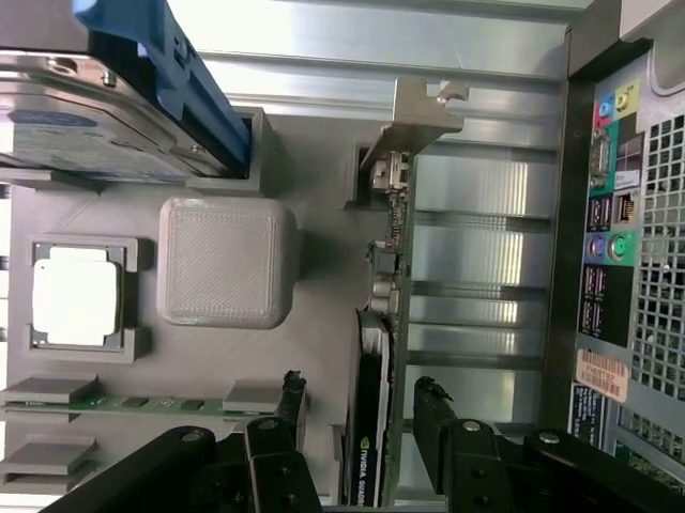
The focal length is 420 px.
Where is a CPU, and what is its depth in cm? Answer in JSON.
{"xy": [75, 300], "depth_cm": 21.3}
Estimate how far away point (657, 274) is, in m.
0.175
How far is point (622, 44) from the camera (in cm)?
18.5
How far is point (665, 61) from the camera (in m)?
0.178
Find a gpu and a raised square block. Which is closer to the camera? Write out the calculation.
Gpu: pixel (377, 352), depth ≈ 15.6 cm
Raised square block: pixel (224, 262), depth ≈ 9.0 cm
Comparison: 9.0 < 15.6
Closer: raised square block
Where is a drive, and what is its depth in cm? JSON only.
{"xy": [75, 138], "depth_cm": 13.5}
